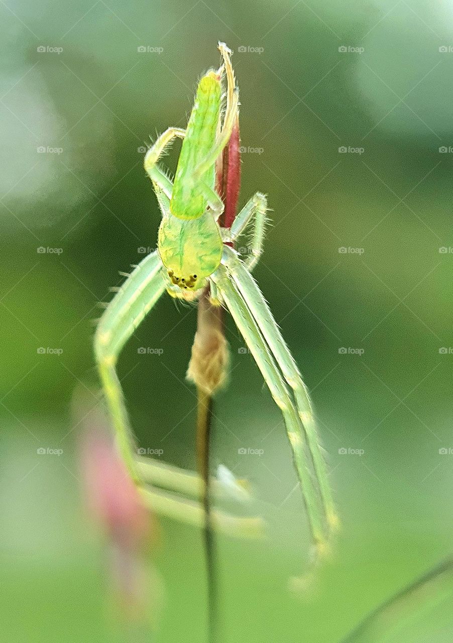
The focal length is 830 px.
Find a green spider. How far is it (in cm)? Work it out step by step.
Location: (222, 275)
Edge pixels: (222, 43), (318, 548)
Apparent size = √((318 - 222)² + (548 - 43)²) = 514 px
True size ≈ 2.5 cm
Distance from the camera = focal length × true size / apparent size = 830 × 2.5 / 514 = 4.0 cm
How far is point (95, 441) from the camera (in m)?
0.041
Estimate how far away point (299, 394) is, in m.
0.042
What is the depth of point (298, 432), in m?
0.042
